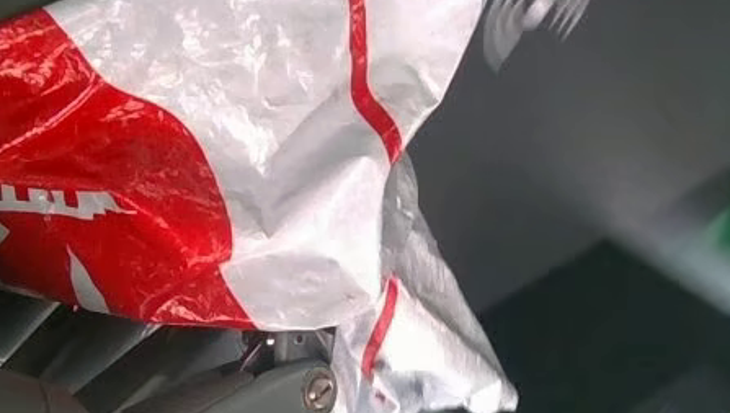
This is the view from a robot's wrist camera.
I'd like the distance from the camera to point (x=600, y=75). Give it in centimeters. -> 37.5 cm
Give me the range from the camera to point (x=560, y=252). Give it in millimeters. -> 433 mm
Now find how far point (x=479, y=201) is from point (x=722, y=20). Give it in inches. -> 6.8 in
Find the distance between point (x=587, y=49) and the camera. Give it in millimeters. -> 358 mm
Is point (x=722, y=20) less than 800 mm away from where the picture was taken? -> yes
